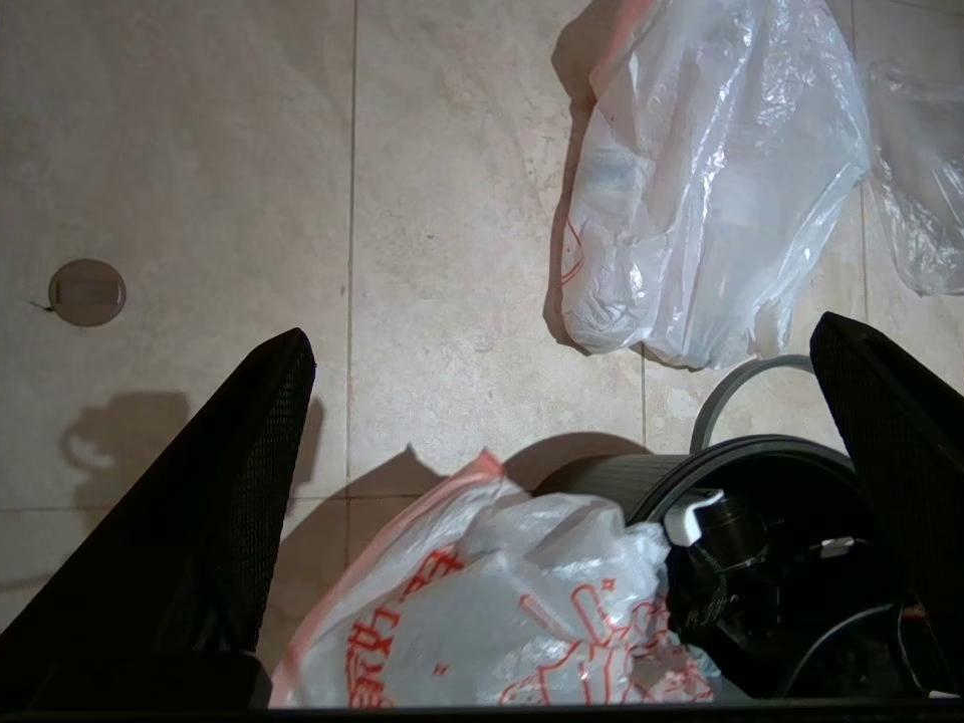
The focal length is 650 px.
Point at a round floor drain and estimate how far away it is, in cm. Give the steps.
Location: (86, 287)
Edge pixels: (87, 259), (87, 325)
Apparent span = 325 − 259 = 66 px
Real span ≈ 5.8 cm
Depth = focal length × real span / apparent span = 650 × 5.8 / 66 = 57.1 cm
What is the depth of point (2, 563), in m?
0.52
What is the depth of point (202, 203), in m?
0.59
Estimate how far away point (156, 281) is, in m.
0.57
